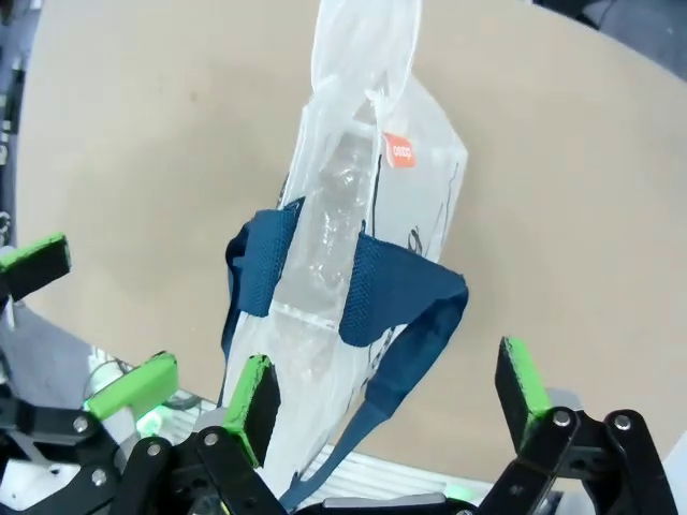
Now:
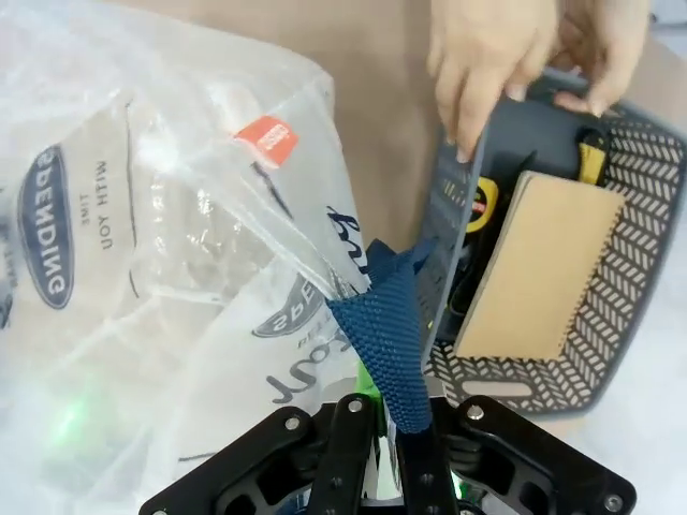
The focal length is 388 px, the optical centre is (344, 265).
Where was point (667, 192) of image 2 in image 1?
out of view
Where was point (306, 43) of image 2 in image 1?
[470, 118]
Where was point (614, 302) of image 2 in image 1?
out of view
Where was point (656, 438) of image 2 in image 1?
out of view
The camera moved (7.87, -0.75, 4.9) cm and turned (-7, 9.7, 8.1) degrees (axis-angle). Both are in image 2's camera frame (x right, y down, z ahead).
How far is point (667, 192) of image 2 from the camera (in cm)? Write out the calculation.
In image 1: out of view, so can't triangulate
Depth ≈ 25.7 cm
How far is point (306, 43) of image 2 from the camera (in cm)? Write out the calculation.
In image 1: (470, 118)
Lens distortion: too large to triangulate
Depth ≈ 31.8 cm
